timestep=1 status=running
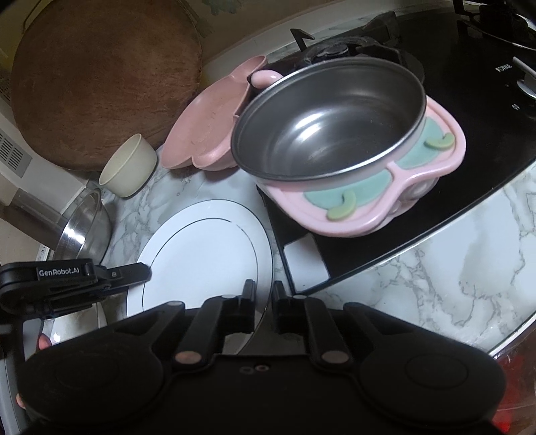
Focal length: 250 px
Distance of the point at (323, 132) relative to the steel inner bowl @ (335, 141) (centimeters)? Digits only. 1.3
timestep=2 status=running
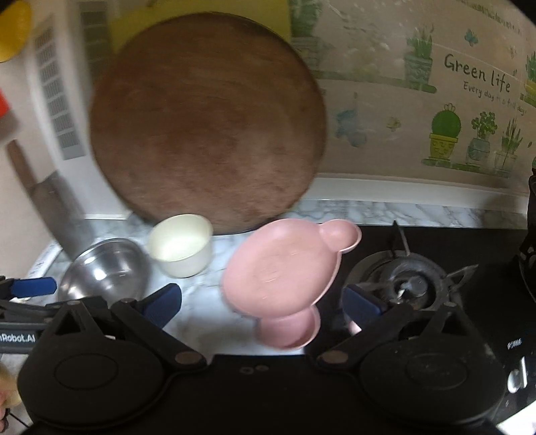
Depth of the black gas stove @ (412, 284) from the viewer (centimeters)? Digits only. 29.9
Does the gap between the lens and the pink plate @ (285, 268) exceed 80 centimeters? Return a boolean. false
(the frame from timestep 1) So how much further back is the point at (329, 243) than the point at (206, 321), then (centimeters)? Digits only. 9.5
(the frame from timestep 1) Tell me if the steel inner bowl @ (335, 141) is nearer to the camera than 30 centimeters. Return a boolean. true
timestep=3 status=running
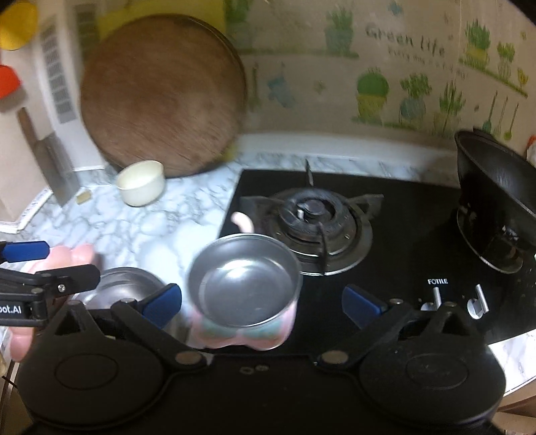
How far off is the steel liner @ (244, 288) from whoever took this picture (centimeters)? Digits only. 30.5
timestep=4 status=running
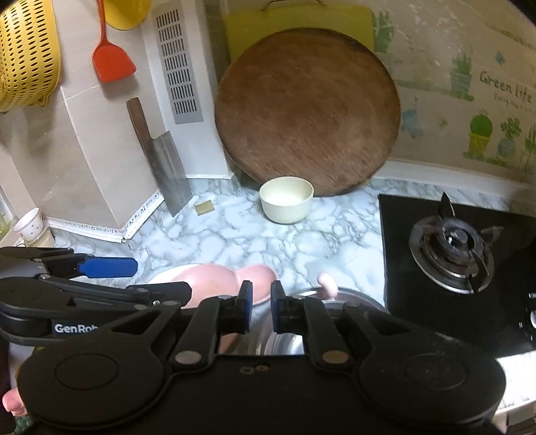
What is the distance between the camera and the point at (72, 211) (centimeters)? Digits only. 49.4
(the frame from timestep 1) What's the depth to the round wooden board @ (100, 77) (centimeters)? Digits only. 29.6
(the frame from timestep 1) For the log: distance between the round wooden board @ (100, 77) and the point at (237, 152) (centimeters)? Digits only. 36.5
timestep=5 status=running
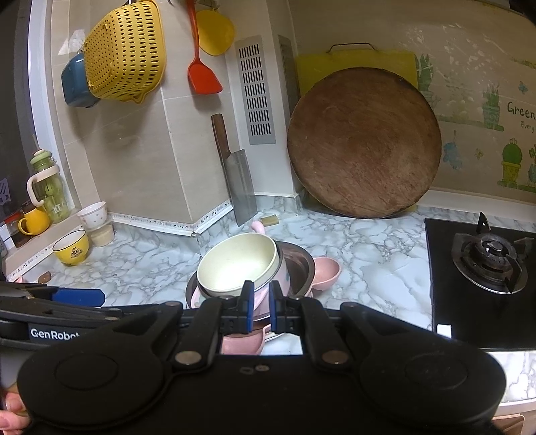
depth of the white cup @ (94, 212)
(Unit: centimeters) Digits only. 65.2
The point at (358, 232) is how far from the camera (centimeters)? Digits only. 57.6
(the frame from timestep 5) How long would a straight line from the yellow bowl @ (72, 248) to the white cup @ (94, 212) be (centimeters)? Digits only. 13.8
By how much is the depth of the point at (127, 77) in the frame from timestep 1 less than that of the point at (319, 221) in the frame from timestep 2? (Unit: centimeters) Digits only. 16.9
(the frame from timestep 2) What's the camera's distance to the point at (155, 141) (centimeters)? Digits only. 33.9
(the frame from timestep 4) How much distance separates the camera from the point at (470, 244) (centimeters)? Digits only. 35.7
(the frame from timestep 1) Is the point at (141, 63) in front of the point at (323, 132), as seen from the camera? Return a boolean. false
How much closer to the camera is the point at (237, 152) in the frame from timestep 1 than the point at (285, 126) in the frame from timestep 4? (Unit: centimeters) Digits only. 33.4
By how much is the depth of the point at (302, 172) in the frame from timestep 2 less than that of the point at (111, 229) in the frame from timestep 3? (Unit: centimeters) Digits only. 7.2
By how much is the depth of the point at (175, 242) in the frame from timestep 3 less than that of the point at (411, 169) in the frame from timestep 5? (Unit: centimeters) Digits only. 9.3
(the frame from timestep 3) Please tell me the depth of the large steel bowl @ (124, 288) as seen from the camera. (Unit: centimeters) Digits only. 31.2
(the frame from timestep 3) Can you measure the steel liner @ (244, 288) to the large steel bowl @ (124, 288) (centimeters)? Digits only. 17.8
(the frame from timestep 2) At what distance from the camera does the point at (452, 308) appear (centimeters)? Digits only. 7.2
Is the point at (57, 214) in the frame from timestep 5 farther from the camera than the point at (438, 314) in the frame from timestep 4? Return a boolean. true
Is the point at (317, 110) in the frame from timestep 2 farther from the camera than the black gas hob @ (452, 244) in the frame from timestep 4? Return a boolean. false
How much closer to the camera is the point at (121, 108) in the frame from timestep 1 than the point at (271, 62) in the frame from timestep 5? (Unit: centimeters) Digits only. 17.4
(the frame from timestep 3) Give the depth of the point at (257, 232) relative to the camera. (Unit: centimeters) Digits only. 41.5
